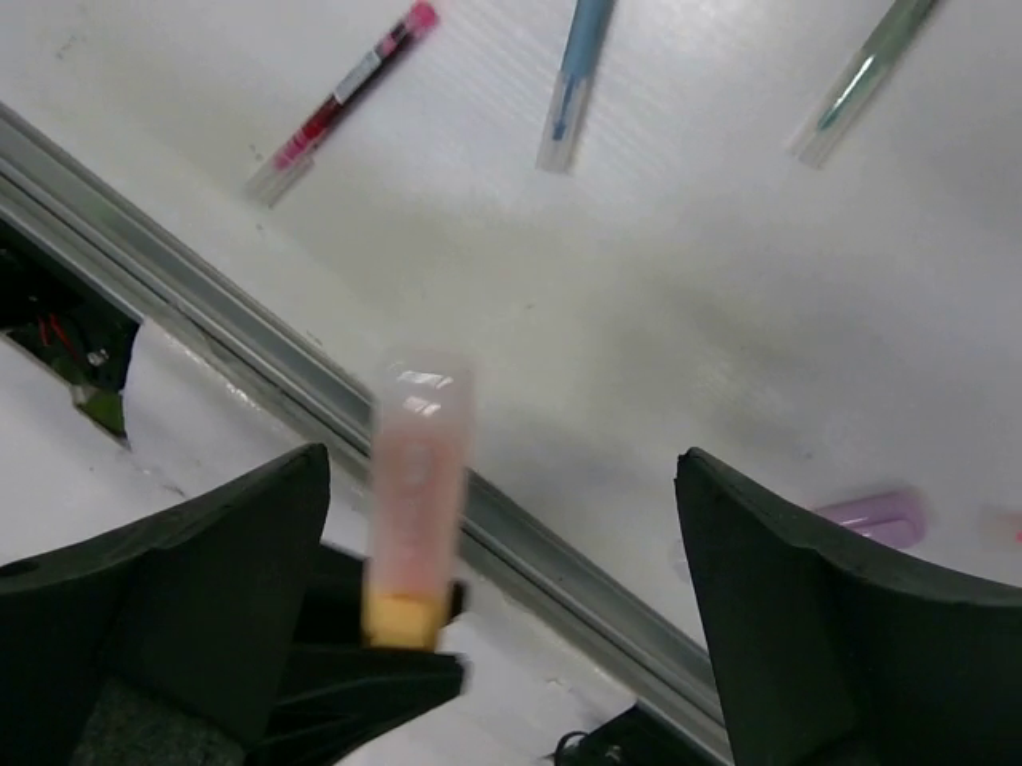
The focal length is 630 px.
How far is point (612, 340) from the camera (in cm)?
29.6
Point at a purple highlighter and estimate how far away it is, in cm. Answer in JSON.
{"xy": [891, 519], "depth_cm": 27.5}
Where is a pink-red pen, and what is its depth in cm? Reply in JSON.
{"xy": [293, 160], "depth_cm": 31.6}
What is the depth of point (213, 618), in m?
0.094
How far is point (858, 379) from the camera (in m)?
0.261
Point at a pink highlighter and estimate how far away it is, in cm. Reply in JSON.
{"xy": [392, 613], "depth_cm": 17.5}
